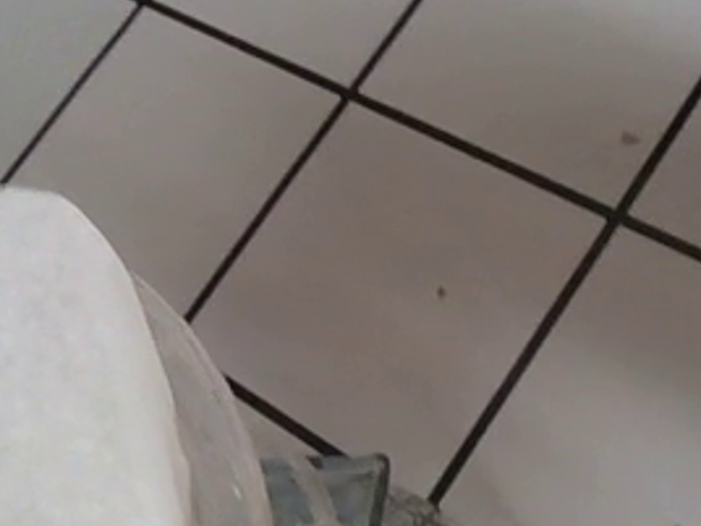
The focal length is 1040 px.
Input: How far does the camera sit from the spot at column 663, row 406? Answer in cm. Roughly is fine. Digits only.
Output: 27
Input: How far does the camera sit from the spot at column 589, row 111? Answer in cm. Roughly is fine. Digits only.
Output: 31
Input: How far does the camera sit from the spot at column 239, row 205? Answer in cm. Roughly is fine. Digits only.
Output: 34
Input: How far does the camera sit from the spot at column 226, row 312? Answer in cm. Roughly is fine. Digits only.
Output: 32
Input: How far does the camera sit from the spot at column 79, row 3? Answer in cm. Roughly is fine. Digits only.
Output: 40
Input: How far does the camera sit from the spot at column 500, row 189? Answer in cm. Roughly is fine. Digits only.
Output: 31
